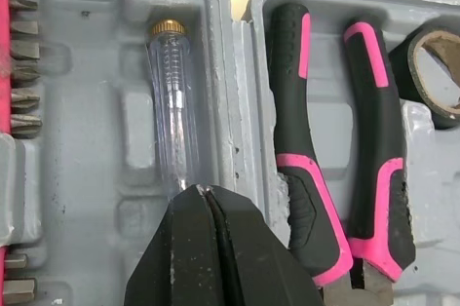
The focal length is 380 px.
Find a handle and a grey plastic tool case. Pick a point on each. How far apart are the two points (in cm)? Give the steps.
Handle: pixel (380, 227), depth ≈ 12.6 cm
Grey plastic tool case: pixel (98, 203), depth ≈ 11.2 cm
Difference in the image plane ≈ 9.1 cm
Depth difference = 12.6 - 11.2 = 1.4 cm
Distance = √(difference in the image plane² + depth difference²) = √(9.1² + 1.4²) = 9.2 cm
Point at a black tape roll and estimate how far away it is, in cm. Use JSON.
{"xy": [444, 45], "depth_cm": 15.6}
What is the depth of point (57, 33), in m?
0.118
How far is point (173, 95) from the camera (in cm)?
12.0
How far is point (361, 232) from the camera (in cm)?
12.9
